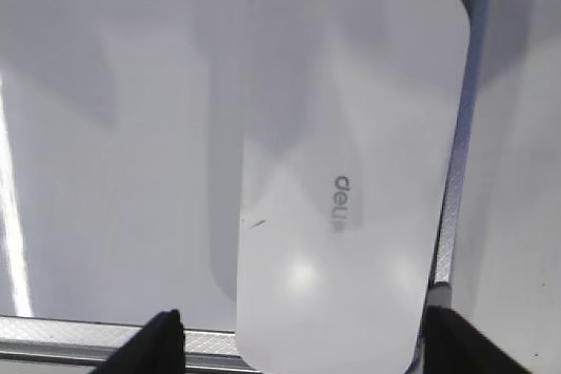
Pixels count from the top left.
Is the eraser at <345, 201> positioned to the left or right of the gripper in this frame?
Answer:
right
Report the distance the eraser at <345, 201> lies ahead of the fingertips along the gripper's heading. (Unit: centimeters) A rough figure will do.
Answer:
approx. 5 centimeters
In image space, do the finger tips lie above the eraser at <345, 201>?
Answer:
no
